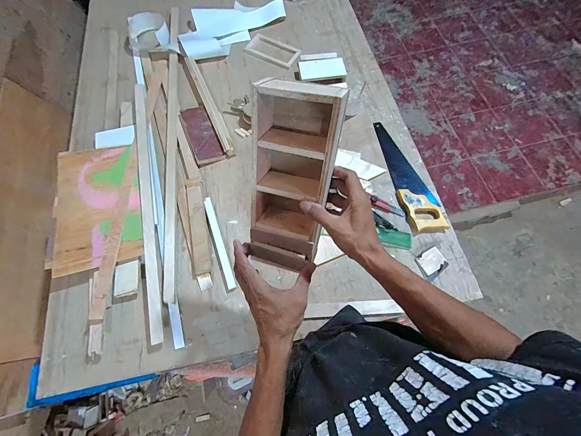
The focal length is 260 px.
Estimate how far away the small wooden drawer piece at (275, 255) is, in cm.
43.5
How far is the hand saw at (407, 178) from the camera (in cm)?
81.0
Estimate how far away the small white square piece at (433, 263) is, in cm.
71.3
